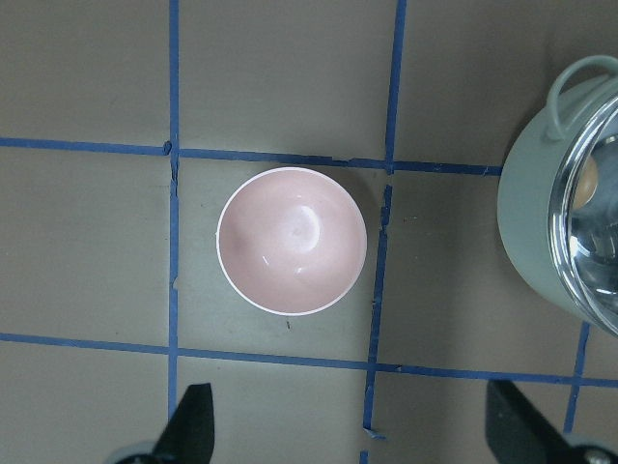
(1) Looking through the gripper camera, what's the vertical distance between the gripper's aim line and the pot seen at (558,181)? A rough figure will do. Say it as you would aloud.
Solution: Seventy-eight millimetres up
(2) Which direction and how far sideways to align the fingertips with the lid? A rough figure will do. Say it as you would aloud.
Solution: Two hundred fifty-seven millimetres to the right
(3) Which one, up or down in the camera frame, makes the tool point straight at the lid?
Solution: Up
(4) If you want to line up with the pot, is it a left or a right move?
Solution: Right
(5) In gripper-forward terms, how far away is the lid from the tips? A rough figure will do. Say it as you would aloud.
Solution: Two hundred eighty-seven millimetres
